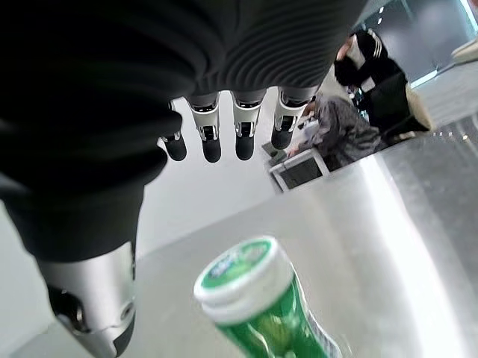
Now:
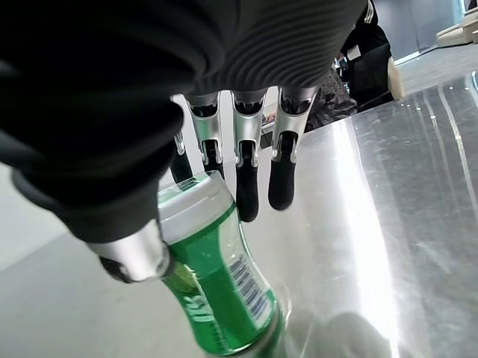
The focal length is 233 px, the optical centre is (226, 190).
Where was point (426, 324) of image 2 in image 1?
out of view
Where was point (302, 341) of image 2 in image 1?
out of view
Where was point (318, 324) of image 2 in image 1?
out of view
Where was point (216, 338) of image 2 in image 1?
out of view
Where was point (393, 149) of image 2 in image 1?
[420, 196]
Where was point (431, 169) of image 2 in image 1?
[463, 221]
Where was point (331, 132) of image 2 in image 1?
[353, 174]
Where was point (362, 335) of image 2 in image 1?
out of view
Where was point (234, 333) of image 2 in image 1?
out of view
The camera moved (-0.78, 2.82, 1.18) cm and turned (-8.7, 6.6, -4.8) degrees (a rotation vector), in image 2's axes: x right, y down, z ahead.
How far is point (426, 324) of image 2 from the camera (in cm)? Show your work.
In image 1: out of view, so can't triangulate
Depth ≈ 10.1 cm
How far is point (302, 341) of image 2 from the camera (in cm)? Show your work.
In image 1: out of view, so can't triangulate
Depth ≈ 11.6 cm
